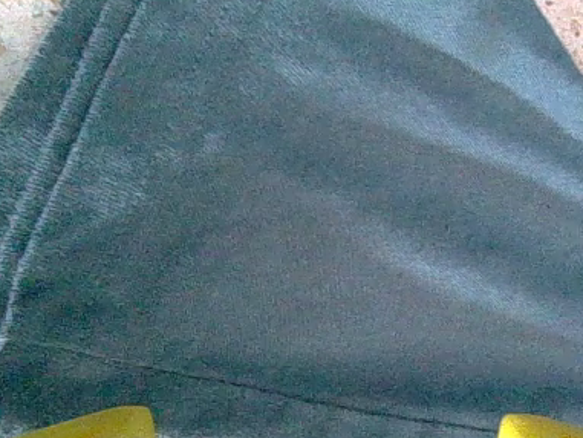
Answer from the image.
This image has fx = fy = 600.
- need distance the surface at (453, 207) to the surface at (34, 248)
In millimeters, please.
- 111mm
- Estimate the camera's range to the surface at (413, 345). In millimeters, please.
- 174mm
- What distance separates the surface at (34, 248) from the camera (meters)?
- 0.117m
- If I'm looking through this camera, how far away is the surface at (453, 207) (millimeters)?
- 171mm
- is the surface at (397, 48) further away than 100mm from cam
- yes
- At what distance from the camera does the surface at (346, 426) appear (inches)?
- 6.5in
